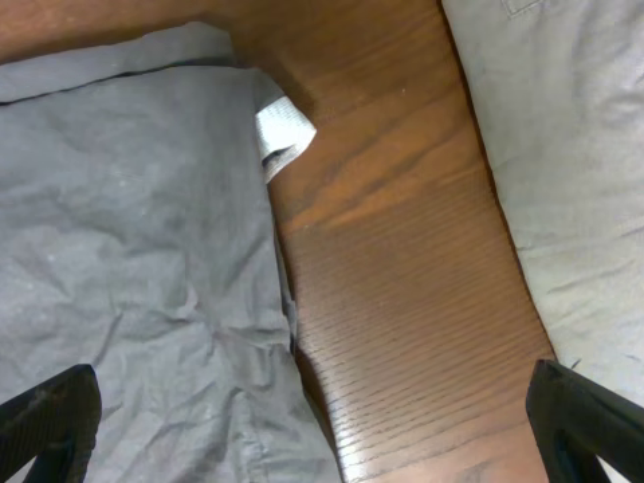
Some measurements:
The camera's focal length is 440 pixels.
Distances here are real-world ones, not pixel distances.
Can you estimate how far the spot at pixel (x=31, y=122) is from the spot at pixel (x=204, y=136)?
About 9.8 centimeters, straight-line.
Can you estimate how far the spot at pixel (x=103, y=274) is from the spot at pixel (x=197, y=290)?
About 5.6 centimeters, straight-line.
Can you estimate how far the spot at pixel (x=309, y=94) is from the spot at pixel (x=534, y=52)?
About 12.3 centimeters, straight-line.
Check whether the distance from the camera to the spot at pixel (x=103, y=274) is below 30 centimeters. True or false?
True.
